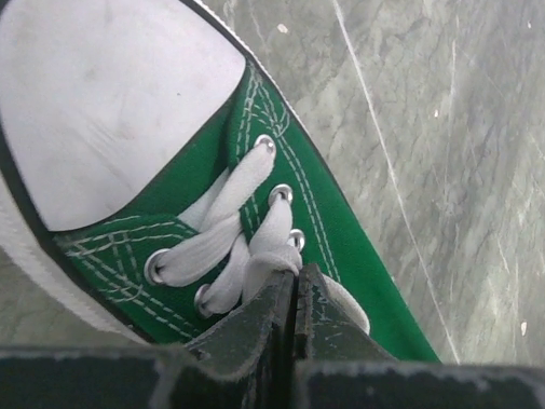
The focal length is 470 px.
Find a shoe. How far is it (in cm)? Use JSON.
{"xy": [142, 173], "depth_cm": 10.9}
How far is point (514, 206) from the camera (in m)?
0.322
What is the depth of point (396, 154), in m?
0.237
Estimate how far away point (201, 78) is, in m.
0.121
